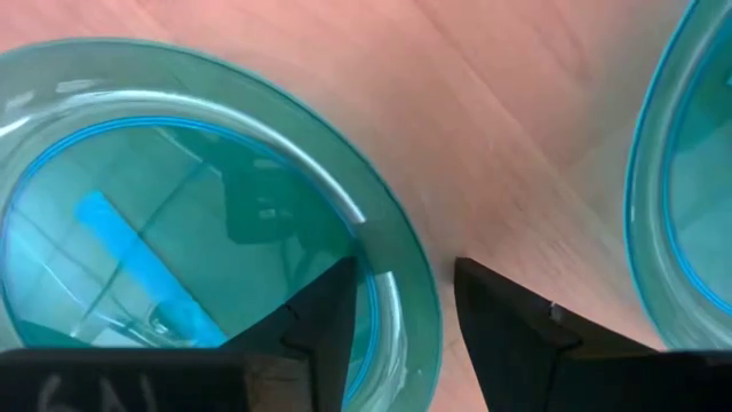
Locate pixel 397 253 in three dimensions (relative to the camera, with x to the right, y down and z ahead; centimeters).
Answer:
(0.8, 1.3, 10.4)

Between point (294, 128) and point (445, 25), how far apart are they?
43 mm

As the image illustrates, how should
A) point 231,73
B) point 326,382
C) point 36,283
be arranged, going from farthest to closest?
point 36,283
point 231,73
point 326,382

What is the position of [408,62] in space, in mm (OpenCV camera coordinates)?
(9, -34, 85)

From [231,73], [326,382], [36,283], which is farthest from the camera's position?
[36,283]

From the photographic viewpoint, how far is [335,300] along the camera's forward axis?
0.252ft

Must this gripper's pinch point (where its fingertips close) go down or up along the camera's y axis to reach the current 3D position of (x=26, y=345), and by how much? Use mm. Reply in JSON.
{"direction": "down", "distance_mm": 25}

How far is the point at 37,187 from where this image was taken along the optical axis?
103 mm

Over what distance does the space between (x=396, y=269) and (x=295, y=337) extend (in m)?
0.049

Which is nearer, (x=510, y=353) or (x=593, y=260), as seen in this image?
(x=510, y=353)

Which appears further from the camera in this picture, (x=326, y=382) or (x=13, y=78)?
(x=13, y=78)

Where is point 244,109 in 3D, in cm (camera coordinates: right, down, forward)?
(-3.1, -2.5, 9.3)

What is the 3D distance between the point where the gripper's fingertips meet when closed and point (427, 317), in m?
0.016

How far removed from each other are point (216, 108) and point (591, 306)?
115 mm

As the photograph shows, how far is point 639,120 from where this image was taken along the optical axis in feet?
0.283

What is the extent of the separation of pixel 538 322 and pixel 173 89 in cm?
9.8

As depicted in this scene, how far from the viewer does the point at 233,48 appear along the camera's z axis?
0.287ft

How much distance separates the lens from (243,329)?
113 millimetres

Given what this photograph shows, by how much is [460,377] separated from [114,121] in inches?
4.83

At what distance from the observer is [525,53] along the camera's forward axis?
83mm

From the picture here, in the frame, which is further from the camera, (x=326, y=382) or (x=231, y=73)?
(x=231, y=73)

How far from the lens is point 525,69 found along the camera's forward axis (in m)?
0.084

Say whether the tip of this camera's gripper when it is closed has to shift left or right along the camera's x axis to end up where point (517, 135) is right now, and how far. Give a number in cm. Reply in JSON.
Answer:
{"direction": "right", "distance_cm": 2.5}

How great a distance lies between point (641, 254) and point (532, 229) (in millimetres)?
31

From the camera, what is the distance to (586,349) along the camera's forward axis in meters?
0.057

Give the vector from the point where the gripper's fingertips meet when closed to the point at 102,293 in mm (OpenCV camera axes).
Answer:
(-92, 8, 3)

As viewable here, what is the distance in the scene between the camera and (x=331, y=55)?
0.086m
